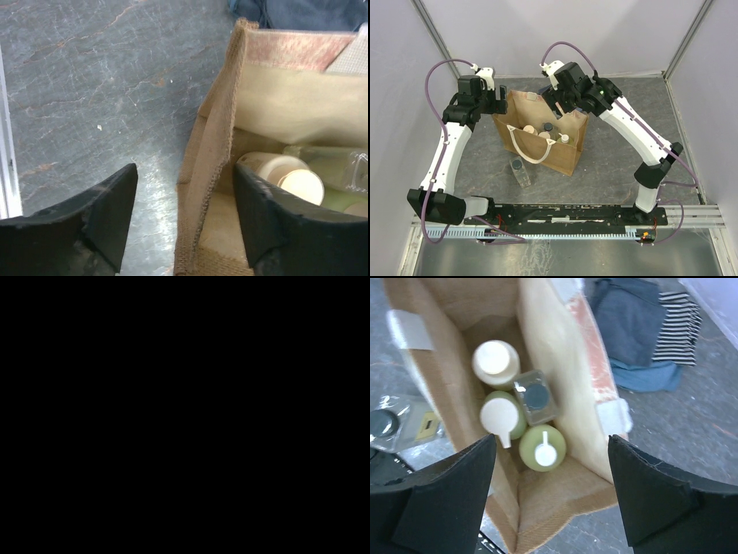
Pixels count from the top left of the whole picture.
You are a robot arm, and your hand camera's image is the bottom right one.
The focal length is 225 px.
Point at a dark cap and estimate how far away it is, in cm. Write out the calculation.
Location: (535, 397)
Edges: (536, 384), (536, 409)
Apparent size = 409 - 384 = 25 px
Actual size ≈ 3.4 cm
Depth = focal length · actual size / apparent size = 225 · 3.4 / 25 = 30.6 cm
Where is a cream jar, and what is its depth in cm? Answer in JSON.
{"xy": [493, 361], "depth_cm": 31.1}
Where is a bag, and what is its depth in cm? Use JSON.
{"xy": [560, 369], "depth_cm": 34.2}
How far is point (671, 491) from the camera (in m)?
0.071
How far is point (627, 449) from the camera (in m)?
0.115
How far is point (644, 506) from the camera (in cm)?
9.1
